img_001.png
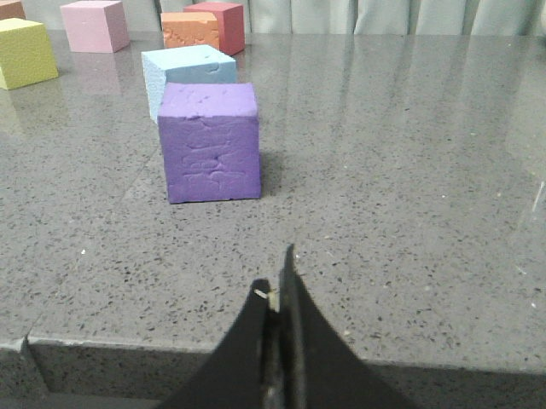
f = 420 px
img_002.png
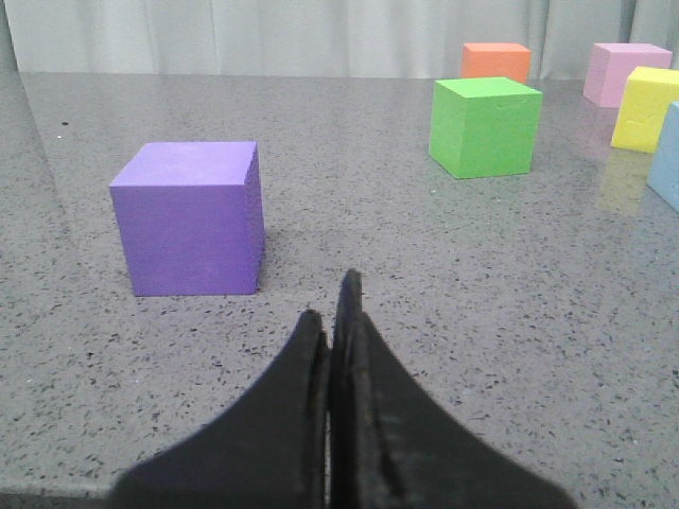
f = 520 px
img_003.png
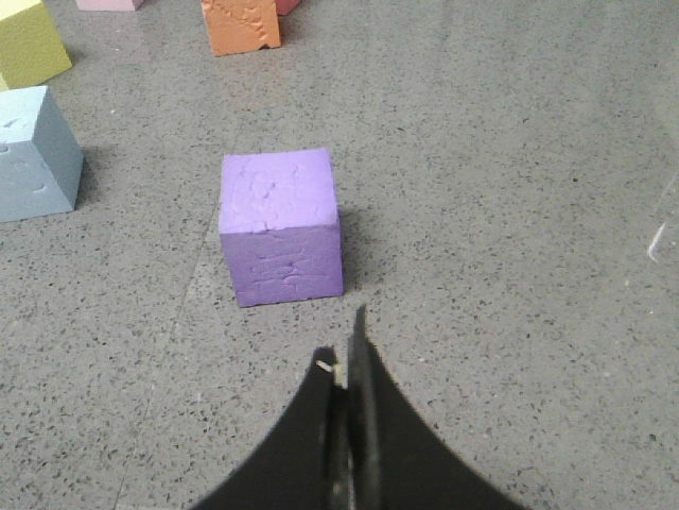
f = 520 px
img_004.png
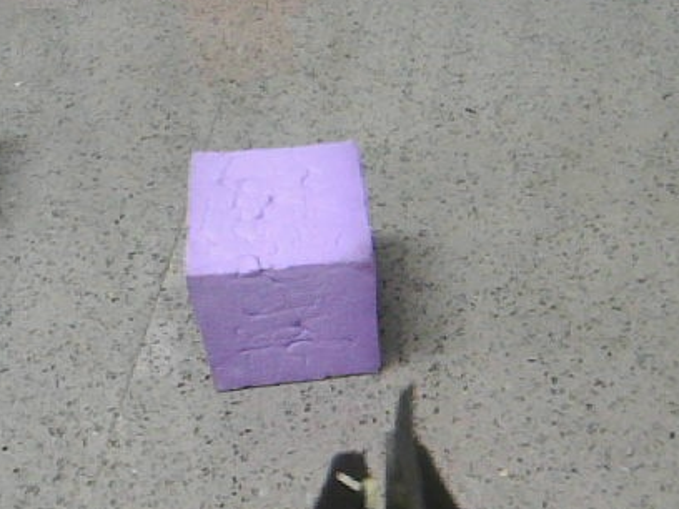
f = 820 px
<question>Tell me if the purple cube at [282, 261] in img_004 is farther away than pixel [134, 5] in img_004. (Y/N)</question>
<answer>N.</answer>
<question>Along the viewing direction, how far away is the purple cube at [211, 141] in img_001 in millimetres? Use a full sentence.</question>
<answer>The purple cube at [211, 141] in img_001 is at a depth of 250 mm.</answer>
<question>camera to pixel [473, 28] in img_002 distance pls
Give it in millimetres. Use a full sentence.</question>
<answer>The picture puts pixel [473, 28] in img_002 at a depth of 696 mm.</answer>
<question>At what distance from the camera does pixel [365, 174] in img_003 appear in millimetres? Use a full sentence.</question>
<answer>Pixel [365, 174] in img_003 has a depth from the camera of 363 mm.</answer>
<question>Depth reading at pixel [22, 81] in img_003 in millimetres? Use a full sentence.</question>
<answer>Pixel [22, 81] in img_003 sits 447 mm from the camera.</answer>
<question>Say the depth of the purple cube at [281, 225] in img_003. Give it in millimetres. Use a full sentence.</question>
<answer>The picture puts the purple cube at [281, 225] in img_003 at a depth of 250 mm.</answer>
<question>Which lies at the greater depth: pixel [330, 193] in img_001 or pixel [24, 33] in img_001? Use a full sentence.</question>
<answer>Of the pair pixel [330, 193] in img_001 and pixel [24, 33] in img_001, the one farther out is pixel [24, 33] in img_001.</answer>
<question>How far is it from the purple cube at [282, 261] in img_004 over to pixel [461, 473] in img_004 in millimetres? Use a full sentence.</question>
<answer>In the real scene, the purple cube at [282, 261] in img_004 and pixel [461, 473] in img_004 are separated by 89 mm, point to point.</answer>
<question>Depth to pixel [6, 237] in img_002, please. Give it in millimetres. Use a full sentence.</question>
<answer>The scene depth at pixel [6, 237] in img_002 is 313 mm.</answer>
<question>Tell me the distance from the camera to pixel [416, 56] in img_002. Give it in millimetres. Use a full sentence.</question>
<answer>The camera is separated from pixel [416, 56] in img_002 by 715 mm.</answer>
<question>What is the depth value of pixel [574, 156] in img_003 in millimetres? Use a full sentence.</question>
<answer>From the look of it, pixel [574, 156] in img_003 is 367 mm from the camera.</answer>
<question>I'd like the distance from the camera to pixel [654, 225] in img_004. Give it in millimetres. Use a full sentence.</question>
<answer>Pixel [654, 225] in img_004 sits 334 mm from the camera.</answer>
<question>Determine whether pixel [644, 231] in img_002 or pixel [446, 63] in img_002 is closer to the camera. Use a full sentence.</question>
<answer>In the comparison between pixel [644, 231] in img_002 and pixel [446, 63] in img_002, the closer to the camera is pixel [644, 231] in img_002.</answer>
